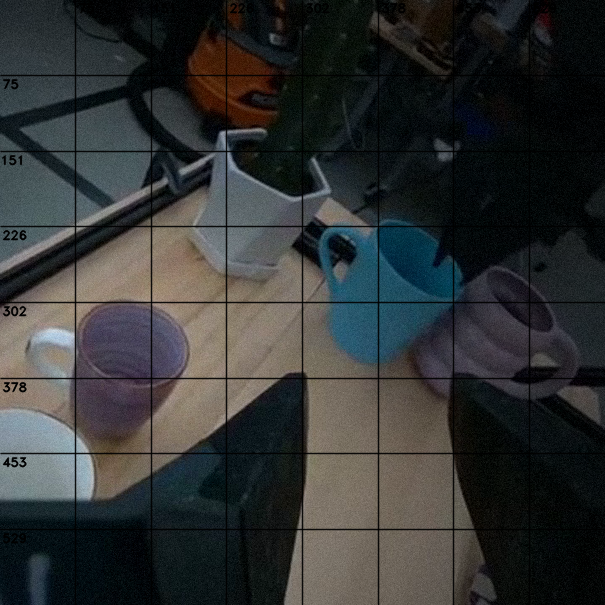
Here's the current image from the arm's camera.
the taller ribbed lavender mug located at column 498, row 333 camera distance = 436 mm
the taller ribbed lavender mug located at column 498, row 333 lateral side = right
